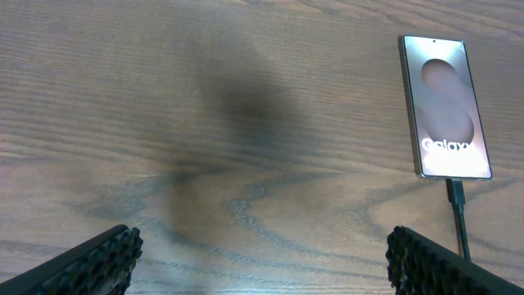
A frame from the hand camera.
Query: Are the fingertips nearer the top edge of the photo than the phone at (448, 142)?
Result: No
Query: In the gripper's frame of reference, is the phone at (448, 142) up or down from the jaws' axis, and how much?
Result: Down 1.7 inches
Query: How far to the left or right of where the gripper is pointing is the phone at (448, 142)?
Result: Right 7.5 inches
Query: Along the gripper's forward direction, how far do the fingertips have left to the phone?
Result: Roughly 6.9 inches
